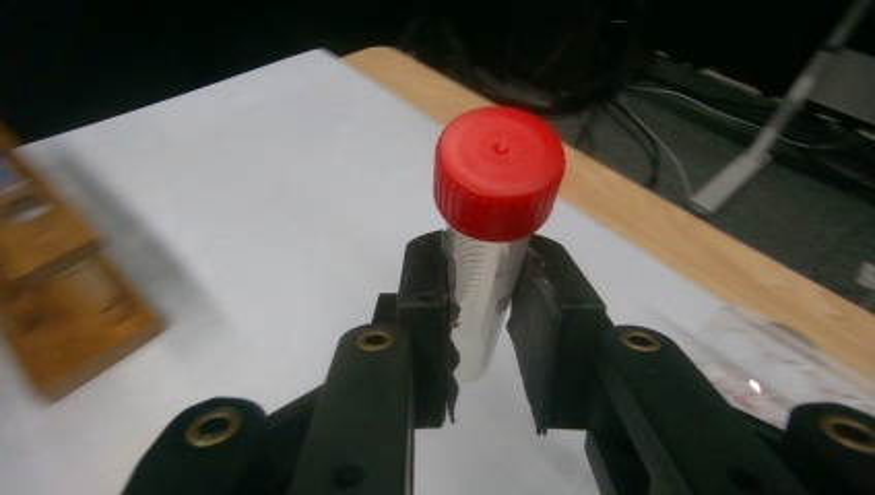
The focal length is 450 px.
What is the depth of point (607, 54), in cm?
151.5
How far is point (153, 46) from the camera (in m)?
0.860
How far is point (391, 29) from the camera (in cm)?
145.4
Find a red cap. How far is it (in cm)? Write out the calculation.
Pixel: (500, 157)
Opposite edges: (494, 241), (503, 107)
Size in the image = √((503 - 494)² + (241 - 107)²) = 134 px
True size ≈ 1.9 cm
Depth = focal length × true size / size in the image = 450 × 1.9 / 134 = 6.4 cm
